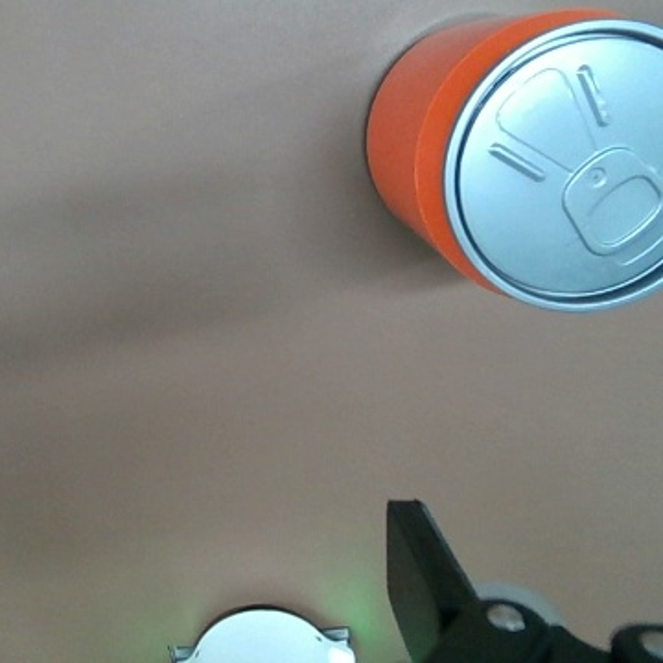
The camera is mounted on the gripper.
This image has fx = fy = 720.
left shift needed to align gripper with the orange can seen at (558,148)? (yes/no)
no

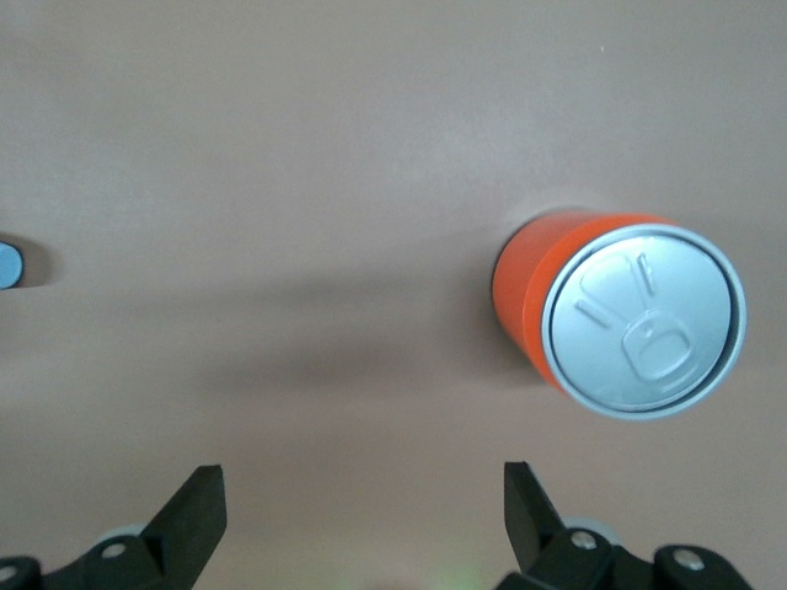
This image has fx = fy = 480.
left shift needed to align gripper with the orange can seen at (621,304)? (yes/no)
no

